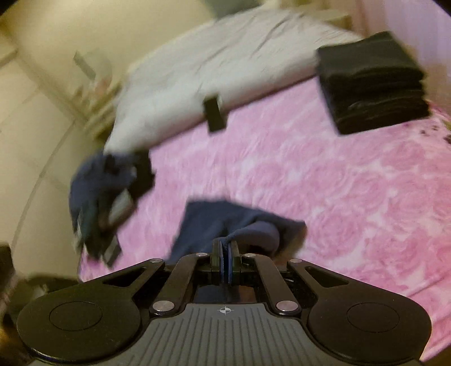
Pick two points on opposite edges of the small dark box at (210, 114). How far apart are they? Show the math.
Real size ≈ 6.9 cm
Endpoints: (204, 116), (221, 112)
Size in pixels = sqrt((221 - 204)^2 + (116 - 112)^2) = 17 px
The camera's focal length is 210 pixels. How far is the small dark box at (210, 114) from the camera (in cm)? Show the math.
Depth = focal length * real size / size in pixels = 210 * 6.9 / 17 = 85.2 cm
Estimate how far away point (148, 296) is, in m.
0.067
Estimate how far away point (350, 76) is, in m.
0.399
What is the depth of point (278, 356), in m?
0.037
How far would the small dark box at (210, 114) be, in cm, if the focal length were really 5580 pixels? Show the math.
Depth = focal length * real size / size in pixels = 5580 * 6.9 / 17 = 2264.8 cm
